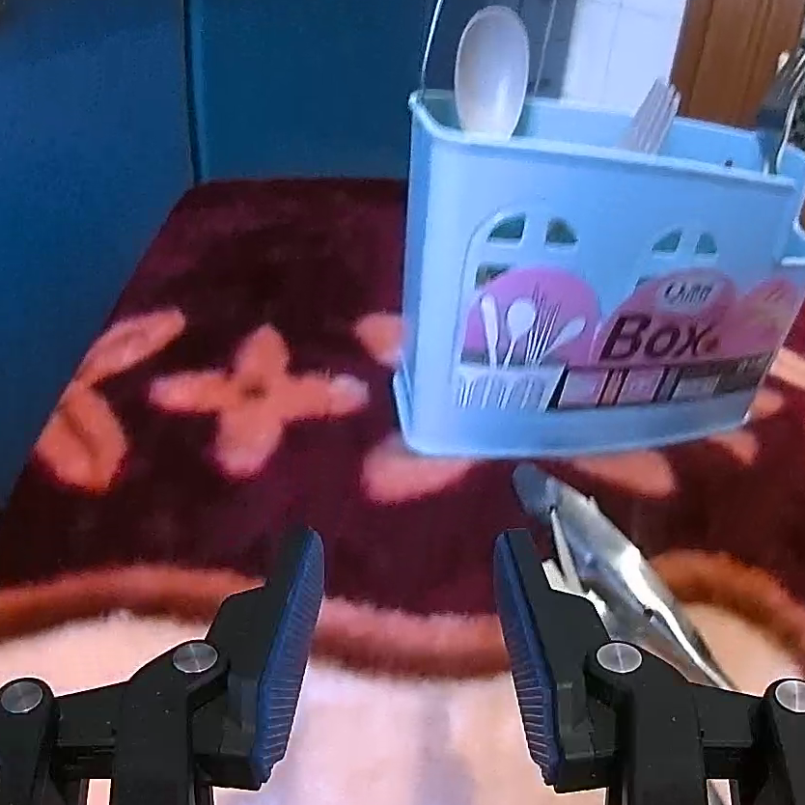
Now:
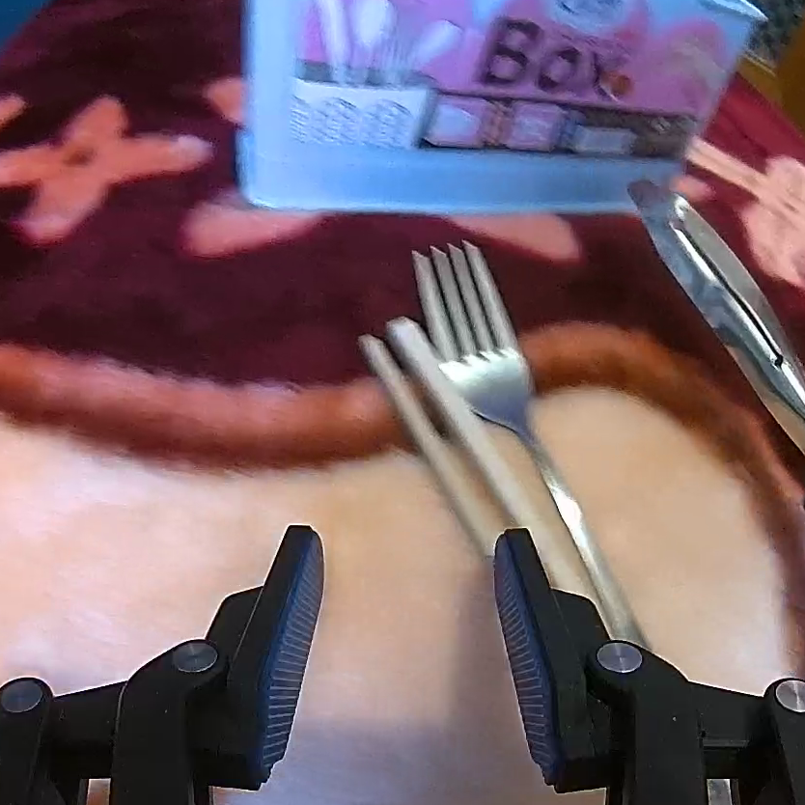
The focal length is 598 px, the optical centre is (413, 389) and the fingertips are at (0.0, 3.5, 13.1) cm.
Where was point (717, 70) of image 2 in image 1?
[788, 313]
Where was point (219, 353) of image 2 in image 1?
[404, 589]
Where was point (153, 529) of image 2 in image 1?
[365, 723]
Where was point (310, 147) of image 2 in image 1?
[467, 410]
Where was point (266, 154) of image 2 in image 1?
[427, 411]
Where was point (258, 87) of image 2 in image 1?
[422, 356]
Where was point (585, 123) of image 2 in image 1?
[682, 376]
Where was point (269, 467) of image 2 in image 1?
[451, 679]
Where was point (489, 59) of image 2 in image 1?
[610, 342]
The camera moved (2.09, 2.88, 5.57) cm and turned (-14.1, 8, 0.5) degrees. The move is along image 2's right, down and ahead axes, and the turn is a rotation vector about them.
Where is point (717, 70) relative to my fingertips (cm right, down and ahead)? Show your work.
Same point in image 1: (788, 313)
Lens distortion: too large to triangulate
Depth ≈ 18.8 cm
Right of the camera ≈ 12.0 cm
Down from the camera ≈ -12.5 cm
From the fingertips = (right, down, depth) − fingertips = (12.0, -12.5, 18.8) − (0.0, 3.5, 13.1) = (12.0, -16.0, 5.7) cm
Would closing now pinch that exact spot? no
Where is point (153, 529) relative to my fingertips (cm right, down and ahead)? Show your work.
Same point in image 1: (365, 723)
Lens distortion: too large to triangulate
Depth ≈ 12.6 cm
Right of the camera ≈ -6.0 cm
Down from the camera ≈ 3.2 cm
From the fingertips = (right, down, depth) − fingertips = (-6.0, 3.2, 12.6) − (0.0, 3.5, 13.1) = (-6.0, -0.3, -0.5) cm
Would closing now pinch that exact spot? no
